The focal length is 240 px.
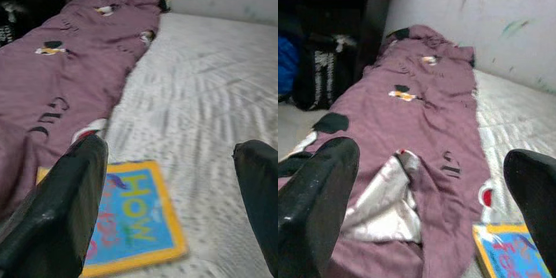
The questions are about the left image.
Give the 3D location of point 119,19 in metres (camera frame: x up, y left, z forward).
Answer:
(0.489, 0.078, 0.968)

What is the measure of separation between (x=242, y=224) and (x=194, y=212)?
2.75 inches

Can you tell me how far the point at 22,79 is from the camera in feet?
1.94

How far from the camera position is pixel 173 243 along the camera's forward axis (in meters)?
0.30

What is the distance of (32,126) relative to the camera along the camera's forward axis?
43.8 cm

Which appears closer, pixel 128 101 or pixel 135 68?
pixel 128 101

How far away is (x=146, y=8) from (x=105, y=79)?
28.39 inches

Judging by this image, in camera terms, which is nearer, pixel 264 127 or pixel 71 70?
pixel 264 127

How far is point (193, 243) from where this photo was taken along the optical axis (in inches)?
12.15

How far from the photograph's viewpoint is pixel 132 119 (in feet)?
1.67

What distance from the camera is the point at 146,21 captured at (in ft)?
3.21

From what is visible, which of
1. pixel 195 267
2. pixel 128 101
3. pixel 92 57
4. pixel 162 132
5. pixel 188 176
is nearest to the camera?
pixel 195 267

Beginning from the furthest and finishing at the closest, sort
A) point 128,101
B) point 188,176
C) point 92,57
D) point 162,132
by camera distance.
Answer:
1. point 92,57
2. point 128,101
3. point 162,132
4. point 188,176

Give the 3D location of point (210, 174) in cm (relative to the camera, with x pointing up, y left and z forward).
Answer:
(-6.1, -12.2, 39.8)

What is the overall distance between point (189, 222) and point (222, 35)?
93.3 centimetres

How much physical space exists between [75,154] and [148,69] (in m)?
0.67

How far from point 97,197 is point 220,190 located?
0.33 m

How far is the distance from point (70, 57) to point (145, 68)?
215mm

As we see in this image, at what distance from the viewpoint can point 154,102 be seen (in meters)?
0.56

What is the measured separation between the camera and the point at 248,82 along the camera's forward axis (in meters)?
0.67

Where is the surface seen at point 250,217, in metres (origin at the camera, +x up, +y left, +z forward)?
(-0.030, -0.042, 0.086)

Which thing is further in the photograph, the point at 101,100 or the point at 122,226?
the point at 101,100

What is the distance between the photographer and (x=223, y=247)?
0.30 meters
